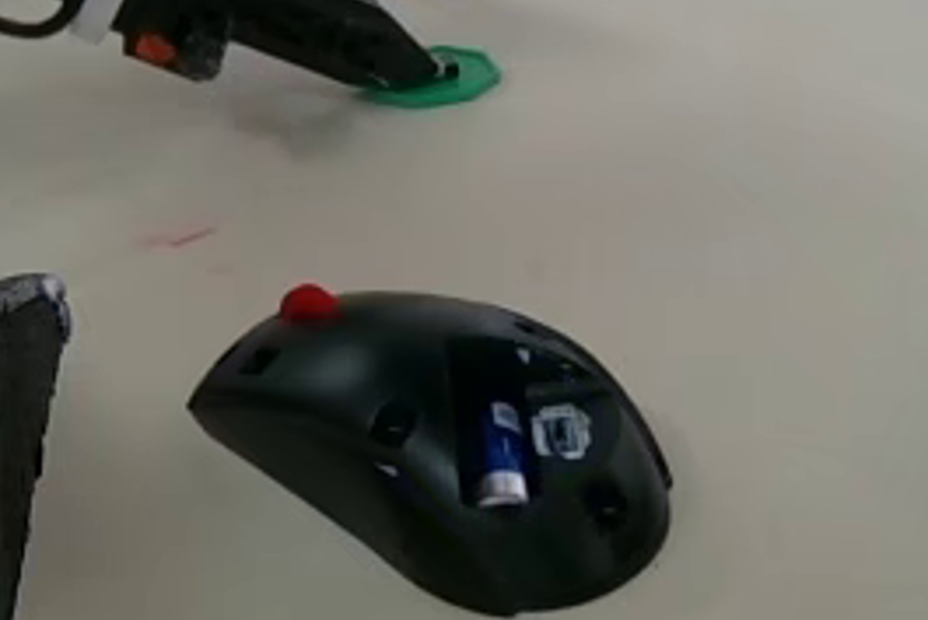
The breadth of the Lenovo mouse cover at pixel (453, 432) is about 5.8 cm.
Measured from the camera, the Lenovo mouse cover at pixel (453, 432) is 26.5 cm away.
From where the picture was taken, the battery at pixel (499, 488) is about 25.5 cm away.
